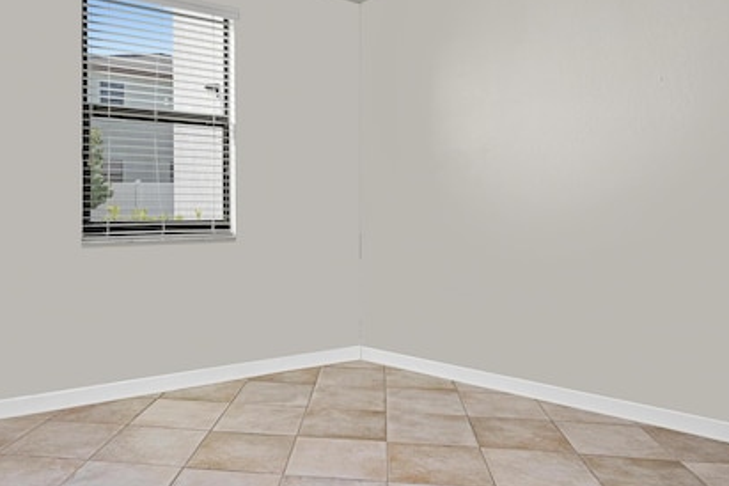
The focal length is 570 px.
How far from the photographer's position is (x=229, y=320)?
133 inches

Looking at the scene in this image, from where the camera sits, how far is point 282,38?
3529mm

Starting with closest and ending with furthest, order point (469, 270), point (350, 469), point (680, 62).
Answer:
1. point (350, 469)
2. point (680, 62)
3. point (469, 270)

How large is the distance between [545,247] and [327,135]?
5.10ft

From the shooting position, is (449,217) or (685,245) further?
(449,217)

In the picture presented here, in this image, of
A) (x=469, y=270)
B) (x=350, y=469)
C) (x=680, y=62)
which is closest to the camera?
(x=350, y=469)

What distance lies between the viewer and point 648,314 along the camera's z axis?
281 cm

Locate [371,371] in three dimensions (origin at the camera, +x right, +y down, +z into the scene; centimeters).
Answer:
(3, 81, 369)

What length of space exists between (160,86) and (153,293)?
1.17 metres

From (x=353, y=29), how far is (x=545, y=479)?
2964 mm

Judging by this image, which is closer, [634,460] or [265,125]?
[634,460]

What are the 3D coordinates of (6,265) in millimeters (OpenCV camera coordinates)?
(-1705, 107, 2544)

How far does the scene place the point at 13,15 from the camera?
8.17 ft

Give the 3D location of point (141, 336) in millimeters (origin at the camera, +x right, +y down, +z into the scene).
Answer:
(-1220, 505, 3010)

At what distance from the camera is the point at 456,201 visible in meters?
3.48

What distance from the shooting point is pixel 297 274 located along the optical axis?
369 cm

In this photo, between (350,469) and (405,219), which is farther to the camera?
(405,219)

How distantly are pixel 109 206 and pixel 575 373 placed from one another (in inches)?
101

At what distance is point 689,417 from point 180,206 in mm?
2712

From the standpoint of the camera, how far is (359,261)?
3978 millimetres

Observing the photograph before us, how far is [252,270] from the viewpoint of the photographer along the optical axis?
348 centimetres

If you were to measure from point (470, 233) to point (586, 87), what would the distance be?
0.99 meters

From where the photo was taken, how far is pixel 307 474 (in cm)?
217
